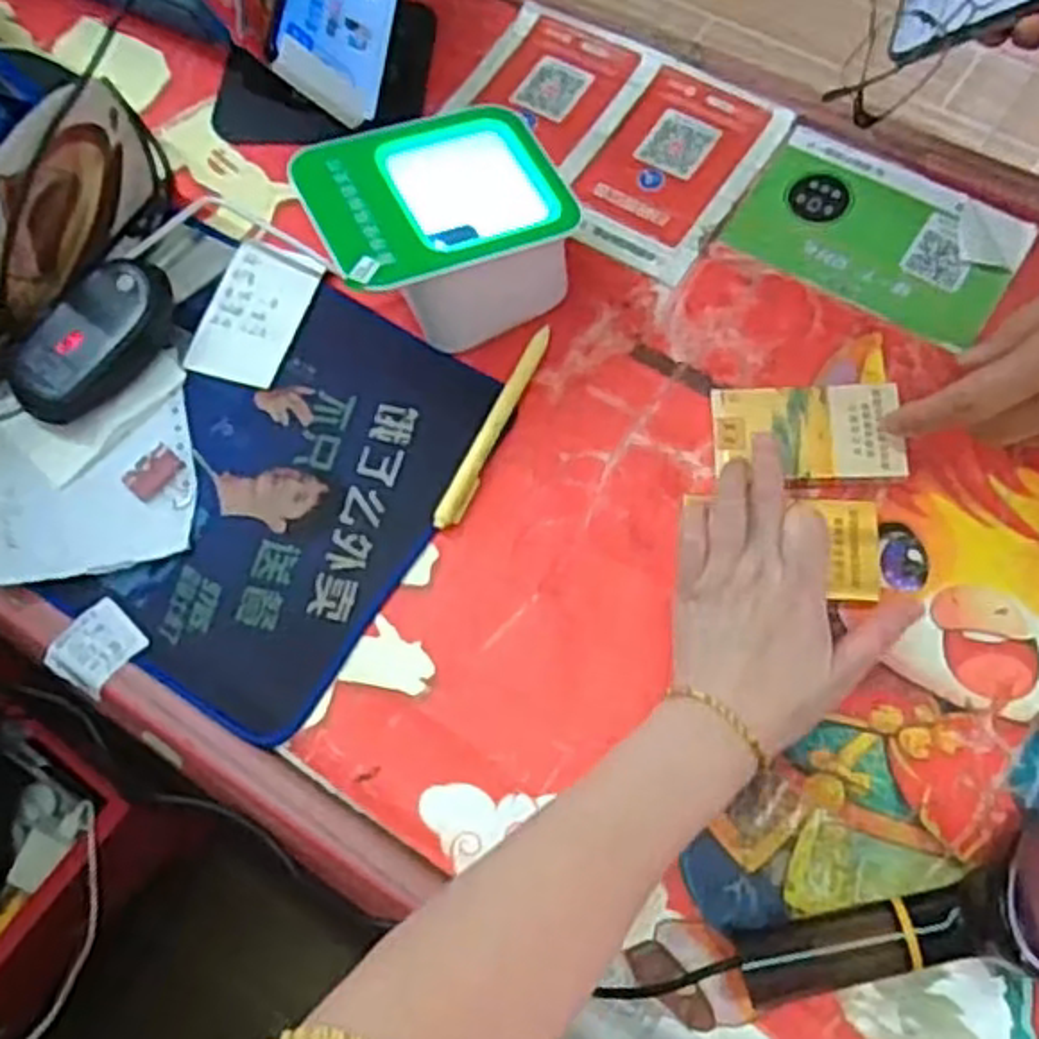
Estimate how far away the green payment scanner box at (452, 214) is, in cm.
60.0
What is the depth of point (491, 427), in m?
0.596
